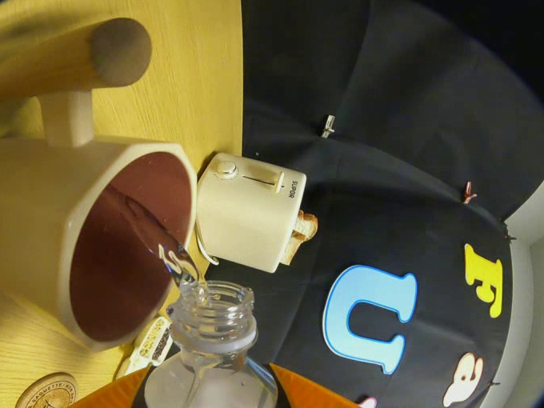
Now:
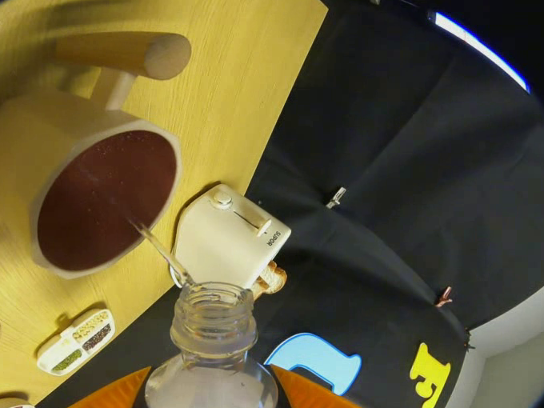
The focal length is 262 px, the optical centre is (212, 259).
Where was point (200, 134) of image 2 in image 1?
[175, 114]
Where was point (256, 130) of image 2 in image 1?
[224, 89]
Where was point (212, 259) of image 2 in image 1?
[240, 231]
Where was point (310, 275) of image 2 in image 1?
[334, 207]
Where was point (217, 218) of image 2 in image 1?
[229, 188]
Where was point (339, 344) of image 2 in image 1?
[389, 267]
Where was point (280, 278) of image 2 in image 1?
[311, 223]
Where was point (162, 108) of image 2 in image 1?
[128, 104]
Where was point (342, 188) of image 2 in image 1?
[330, 116]
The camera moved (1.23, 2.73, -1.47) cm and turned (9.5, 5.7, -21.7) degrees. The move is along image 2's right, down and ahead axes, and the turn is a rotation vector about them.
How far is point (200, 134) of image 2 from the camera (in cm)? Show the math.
In image 1: (175, 114)
Lens distortion: too large to triangulate
Estimated depth ≈ 31.2 cm
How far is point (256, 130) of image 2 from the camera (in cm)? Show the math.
In image 1: (224, 89)
Lens distortion: too large to triangulate
Estimated depth ≈ 44.5 cm
